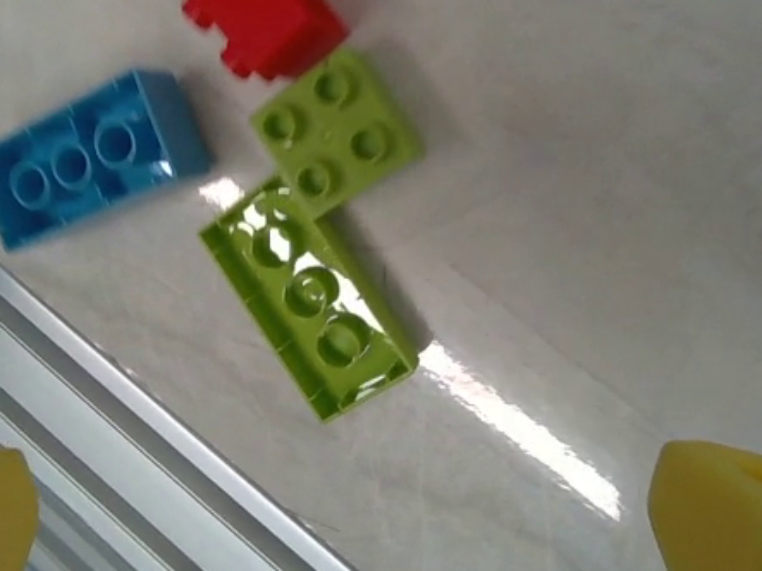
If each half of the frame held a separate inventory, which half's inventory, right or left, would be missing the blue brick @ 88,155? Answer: right
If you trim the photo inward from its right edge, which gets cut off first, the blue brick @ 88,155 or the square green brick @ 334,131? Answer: the square green brick
